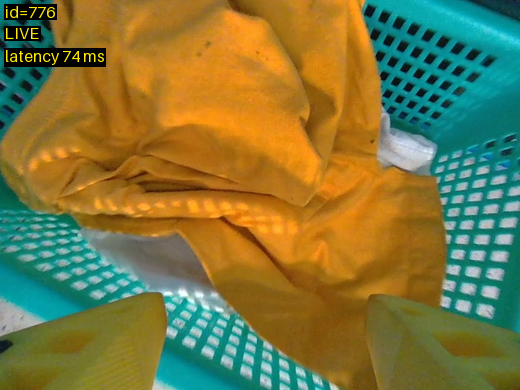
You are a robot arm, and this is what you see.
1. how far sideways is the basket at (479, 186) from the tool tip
I'd say 143 mm right.
